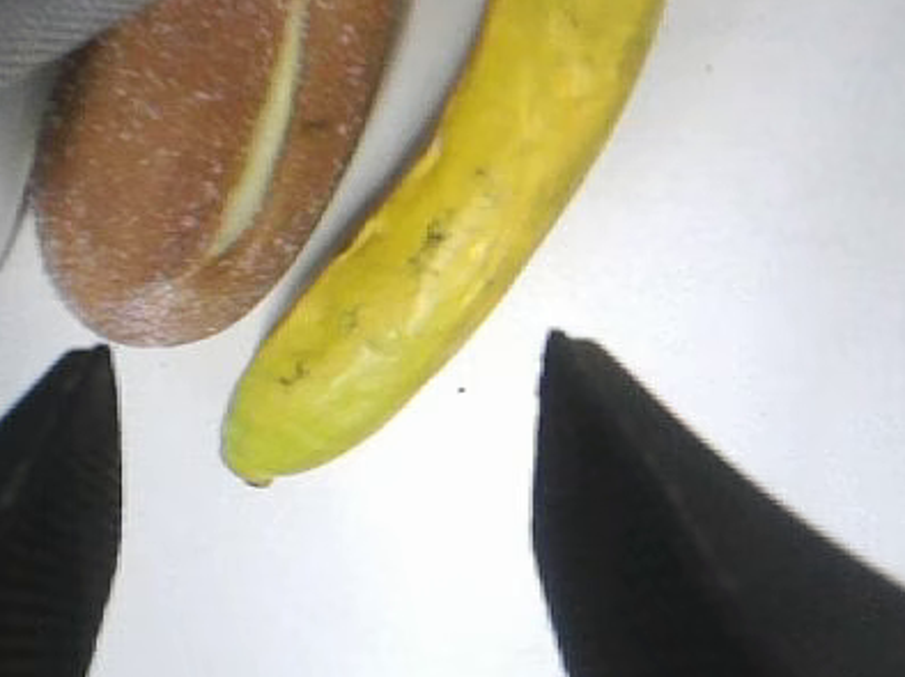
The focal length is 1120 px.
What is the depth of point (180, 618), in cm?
35.2
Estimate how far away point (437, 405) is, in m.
0.316
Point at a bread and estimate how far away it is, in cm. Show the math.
Pixel: (203, 127)
Endpoints: (148, 9), (320, 209)
Apparent span = sqrt((320 - 148)**2 + (209 - 9)**2) = 264 px
Actual span ~ 6.1 cm
Depth = focal length * actual span / apparent span = 1120 * 6.1 / 264 = 25.9 cm
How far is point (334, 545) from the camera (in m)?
0.332
